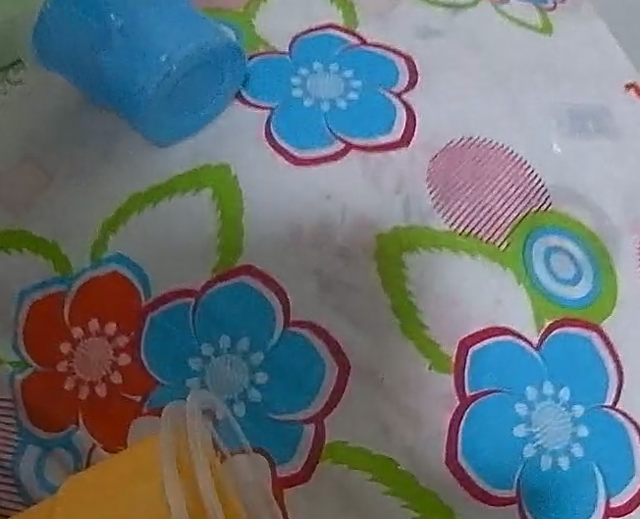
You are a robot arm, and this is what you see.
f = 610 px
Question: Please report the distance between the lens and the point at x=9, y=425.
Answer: 0.188 m

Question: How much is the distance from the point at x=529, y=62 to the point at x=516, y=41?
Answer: 0.017 m

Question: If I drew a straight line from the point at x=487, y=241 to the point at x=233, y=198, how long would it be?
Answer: 0.100 m

